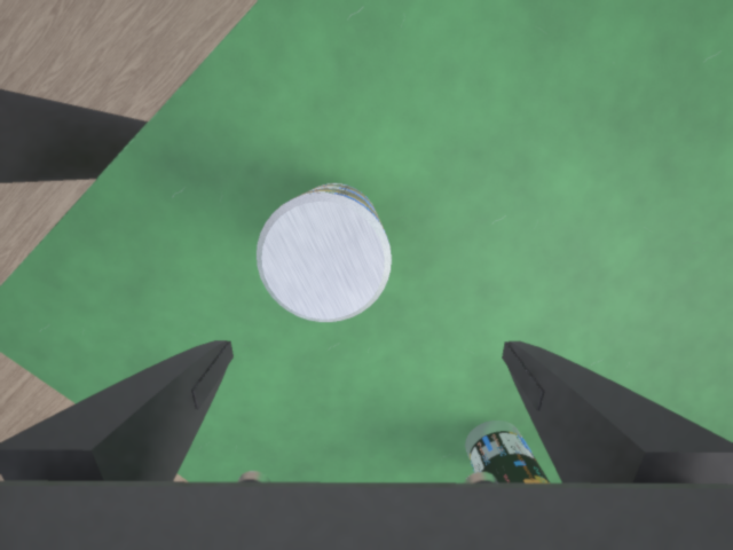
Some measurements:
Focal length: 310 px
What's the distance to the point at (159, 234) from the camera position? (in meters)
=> 0.271
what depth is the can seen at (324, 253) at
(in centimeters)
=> 16.8
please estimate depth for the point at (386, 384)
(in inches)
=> 12.9
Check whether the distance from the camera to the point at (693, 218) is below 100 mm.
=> no
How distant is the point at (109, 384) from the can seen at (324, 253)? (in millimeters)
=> 308
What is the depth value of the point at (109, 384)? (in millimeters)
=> 319
